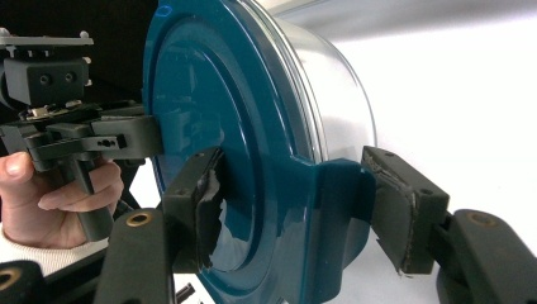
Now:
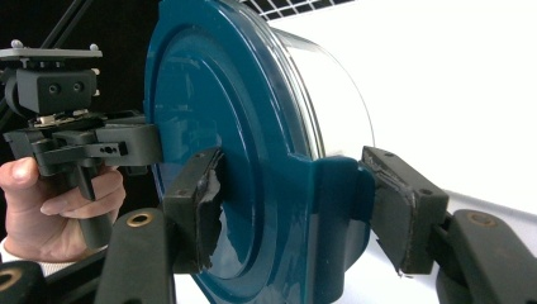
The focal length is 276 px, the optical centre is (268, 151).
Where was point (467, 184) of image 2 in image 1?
out of view
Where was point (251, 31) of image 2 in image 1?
moved
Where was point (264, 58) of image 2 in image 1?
moved
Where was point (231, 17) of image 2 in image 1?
moved
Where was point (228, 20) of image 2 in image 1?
moved
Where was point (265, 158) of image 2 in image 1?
moved
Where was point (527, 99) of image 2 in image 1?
out of view
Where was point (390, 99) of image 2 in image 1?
out of view
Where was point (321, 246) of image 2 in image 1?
on the gripper
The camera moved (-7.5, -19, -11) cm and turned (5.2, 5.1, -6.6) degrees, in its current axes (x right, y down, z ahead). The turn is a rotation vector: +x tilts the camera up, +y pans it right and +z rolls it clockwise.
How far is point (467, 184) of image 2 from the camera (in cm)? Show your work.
In image 1: out of view, so can't triangulate
Estimated depth: about 29.4 cm
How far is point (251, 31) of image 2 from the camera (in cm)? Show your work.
In image 1: it moved, so can't triangulate
Estimated depth: about 7.8 cm
